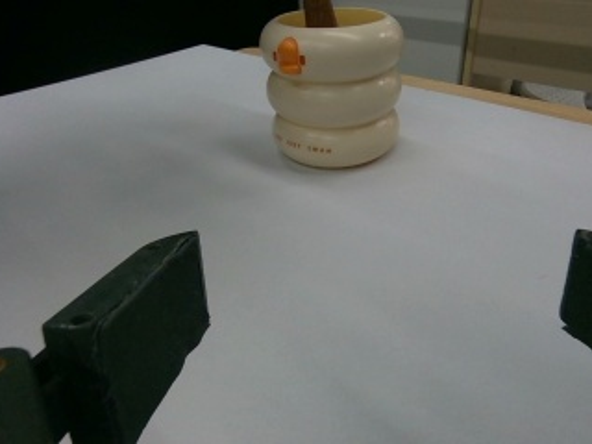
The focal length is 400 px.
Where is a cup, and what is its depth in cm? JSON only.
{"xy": [333, 78], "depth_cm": 26.4}
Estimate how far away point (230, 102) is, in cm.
43.0
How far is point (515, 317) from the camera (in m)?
0.192
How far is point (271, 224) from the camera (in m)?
0.255
